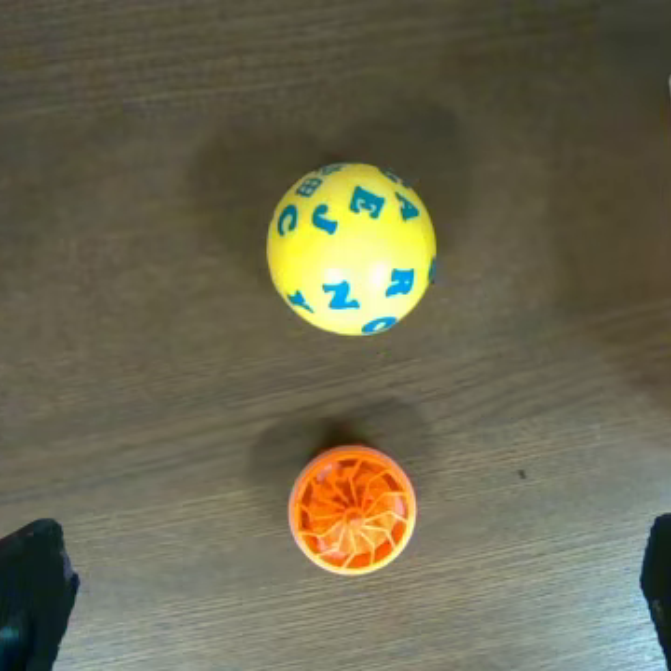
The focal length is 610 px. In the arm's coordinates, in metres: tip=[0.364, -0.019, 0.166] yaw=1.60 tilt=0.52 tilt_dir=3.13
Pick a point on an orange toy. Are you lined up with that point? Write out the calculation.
Orange toy: pixel (351, 506)
Going straight down, the gripper lands at: (352, 443)
Offset right in the picture ≈ -0.001 m
Offset up in the picture ≈ -0.024 m
Picture right, in the arm's axes = (cos(yaw), sin(yaw)) = (cos(1.60), sin(1.60)) = (-0.029, 1.000)
Picture up, in the arm's axes = (-sin(yaw), cos(yaw)) = (-1.000, -0.029)
Move = offset right × picture right + offset up × picture up = -0.001 × (-0.029, 1.000) + (-0.024) × (-1.000, -0.029) = (0.024, 0.000) m
Target = tip + move = (0.364, -0.019) + (0.024, 0.000) = (0.388, -0.019) m
Distance to move = √(0.024² + 0.000²) = 0.024 m
Lined up (within 0.02 m)? 0.024 ≥ 0.02, so no
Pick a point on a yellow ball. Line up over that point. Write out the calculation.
Yellow ball: pixel (351, 239)
Going straight down, the gripper lands at: (352, 443)
Offset right in the picture ≈ -0.002 m
Offset up in the picture ≈ 0.075 m
Picture right, in the arm's axes = (cos(yaw), sin(yaw)) = (cos(1.60), sin(1.60)) = (-0.029, 1.000)
Picture up, in the arm's axes = (-sin(yaw), cos(yaw)) = (-1.000, -0.029)
Move = offset right × picture right + offset up × picture up = -0.002 × (-0.029, 1.000) + 0.075 × (-1.000, -0.029) = (-0.075, -0.004) m
Target = tip + move = (0.364, -0.019) + (-0.075, -0.004) = (0.289, -0.023) m
Distance to move = √((-0.075)² + (-0.004)²) = 0.075 m
Already lined up (within 0.02 m)? 0.075 ≥ 0.02, so no
